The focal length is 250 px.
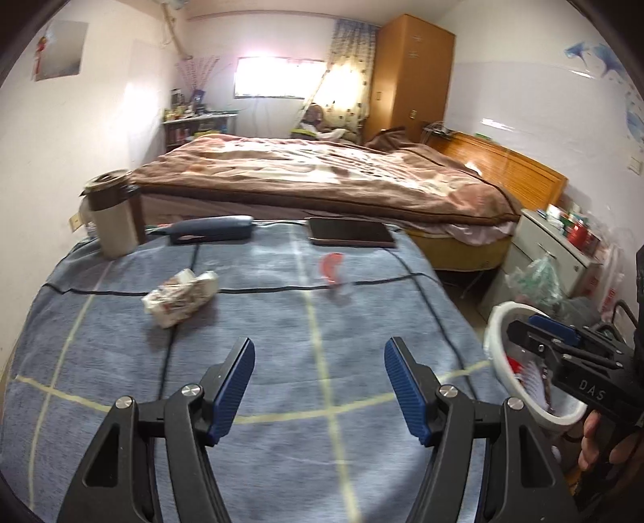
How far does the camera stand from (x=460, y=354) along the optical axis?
0.243 meters

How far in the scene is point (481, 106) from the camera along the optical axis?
4.219ft

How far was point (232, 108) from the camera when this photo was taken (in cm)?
215.9

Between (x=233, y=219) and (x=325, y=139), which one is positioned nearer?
(x=233, y=219)

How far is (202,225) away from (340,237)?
0.233m

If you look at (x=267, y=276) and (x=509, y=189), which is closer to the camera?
(x=267, y=276)

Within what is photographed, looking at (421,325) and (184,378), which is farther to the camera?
(421,325)

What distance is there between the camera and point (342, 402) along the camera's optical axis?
199mm

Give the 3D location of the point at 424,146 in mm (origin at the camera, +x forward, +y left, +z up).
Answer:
(1723, -881, 1093)

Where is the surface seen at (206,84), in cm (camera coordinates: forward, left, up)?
(189.3, 123.3, 212.3)

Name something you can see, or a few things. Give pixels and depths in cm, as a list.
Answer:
- woven blue checked bench (120, 361): 18.4 cm
- crumpled wrapper (180, 297): 22.8 cm

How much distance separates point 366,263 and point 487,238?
80.8 cm

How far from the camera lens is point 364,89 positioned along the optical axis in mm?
2114

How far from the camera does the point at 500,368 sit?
234 millimetres

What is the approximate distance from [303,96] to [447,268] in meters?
2.437

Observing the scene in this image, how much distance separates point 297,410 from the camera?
18.8cm

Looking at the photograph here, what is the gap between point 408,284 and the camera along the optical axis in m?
0.332

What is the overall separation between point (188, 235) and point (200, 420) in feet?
1.168
